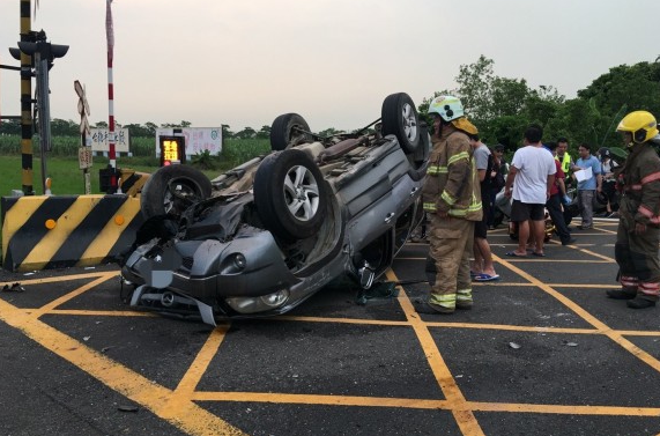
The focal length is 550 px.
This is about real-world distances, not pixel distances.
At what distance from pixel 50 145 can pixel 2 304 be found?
2693 millimetres

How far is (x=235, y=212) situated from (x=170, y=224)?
1.97ft

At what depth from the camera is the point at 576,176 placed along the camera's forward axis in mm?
9900

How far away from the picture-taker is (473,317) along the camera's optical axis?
4829mm

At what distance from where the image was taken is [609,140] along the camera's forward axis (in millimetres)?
20611

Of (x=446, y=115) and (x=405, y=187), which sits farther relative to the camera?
(x=405, y=187)

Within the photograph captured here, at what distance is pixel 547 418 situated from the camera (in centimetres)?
304

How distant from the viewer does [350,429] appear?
114 inches

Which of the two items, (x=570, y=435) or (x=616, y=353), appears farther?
(x=616, y=353)

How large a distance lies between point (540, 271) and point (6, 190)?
40.5 feet

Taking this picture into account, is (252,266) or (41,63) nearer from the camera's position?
(252,266)

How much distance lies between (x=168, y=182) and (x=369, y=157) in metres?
1.99

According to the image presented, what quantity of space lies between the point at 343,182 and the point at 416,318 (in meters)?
1.38

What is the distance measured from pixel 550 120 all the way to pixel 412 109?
17952 mm

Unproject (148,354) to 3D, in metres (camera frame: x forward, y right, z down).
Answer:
(3.91, -1.28, 0.96)

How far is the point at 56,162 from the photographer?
2938 centimetres

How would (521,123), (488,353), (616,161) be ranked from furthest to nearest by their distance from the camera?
1. (521,123)
2. (616,161)
3. (488,353)

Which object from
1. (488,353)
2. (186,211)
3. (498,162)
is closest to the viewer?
(488,353)

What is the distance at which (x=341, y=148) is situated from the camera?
6.09 meters

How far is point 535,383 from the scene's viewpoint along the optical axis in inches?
137

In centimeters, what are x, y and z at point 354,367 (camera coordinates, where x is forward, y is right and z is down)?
(371, 16, 100)

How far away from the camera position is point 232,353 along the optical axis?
3961 millimetres

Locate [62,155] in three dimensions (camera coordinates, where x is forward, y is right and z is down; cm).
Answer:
(4261, -2058, -481)
